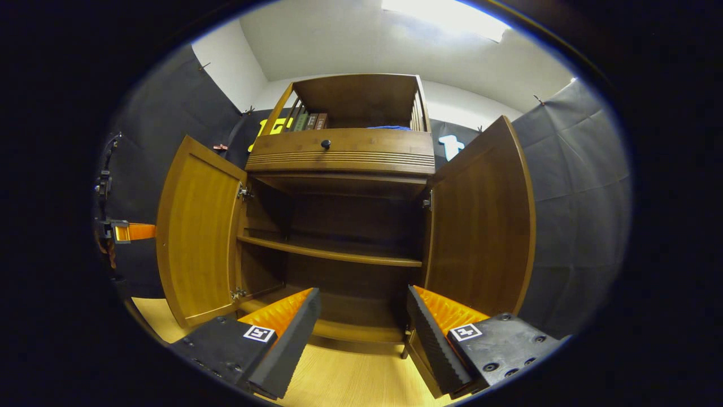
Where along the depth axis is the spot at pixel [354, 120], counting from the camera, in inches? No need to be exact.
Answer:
Looks like 36 inches.
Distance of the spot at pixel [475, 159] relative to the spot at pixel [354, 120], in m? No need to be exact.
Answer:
0.88 meters
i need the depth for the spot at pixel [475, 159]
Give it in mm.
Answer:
I'd estimate 214 millimeters.
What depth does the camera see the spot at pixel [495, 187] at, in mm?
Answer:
172 millimeters from the camera.
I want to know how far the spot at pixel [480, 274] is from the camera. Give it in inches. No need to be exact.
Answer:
Looks like 7 inches.
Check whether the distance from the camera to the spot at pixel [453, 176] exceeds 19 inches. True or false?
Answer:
False.
